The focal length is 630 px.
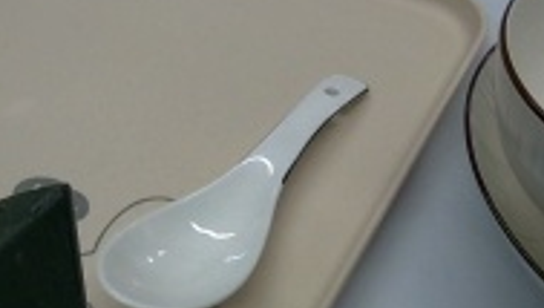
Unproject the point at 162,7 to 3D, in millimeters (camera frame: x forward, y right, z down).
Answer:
(309, -52, -71)

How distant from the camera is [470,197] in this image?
219 millimetres

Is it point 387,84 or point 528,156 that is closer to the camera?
point 528,156

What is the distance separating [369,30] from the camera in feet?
0.933

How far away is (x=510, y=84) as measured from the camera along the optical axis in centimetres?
16.0

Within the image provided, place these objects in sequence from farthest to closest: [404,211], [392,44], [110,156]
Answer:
[392,44] → [110,156] → [404,211]

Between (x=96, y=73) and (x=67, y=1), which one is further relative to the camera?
(x=67, y=1)

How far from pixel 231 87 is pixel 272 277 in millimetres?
94

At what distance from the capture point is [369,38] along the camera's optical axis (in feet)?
0.919

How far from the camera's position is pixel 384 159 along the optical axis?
231 millimetres

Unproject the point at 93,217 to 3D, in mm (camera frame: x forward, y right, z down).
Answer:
(226, -62, 22)

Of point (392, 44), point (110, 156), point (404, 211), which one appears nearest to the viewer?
point (404, 211)

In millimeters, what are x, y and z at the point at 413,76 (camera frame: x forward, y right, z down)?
(261, 60, -33)

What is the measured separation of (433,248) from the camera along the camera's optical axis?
206 mm

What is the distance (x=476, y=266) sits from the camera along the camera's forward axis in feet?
0.656

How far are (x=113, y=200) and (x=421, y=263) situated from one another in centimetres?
11.1

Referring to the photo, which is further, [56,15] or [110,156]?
[56,15]

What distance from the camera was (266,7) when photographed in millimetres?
303

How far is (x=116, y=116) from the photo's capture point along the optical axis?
260mm

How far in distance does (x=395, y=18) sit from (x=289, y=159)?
10.2 centimetres

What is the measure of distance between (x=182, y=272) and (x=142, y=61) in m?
0.116

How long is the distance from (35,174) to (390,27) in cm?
16.2

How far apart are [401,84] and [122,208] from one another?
121mm
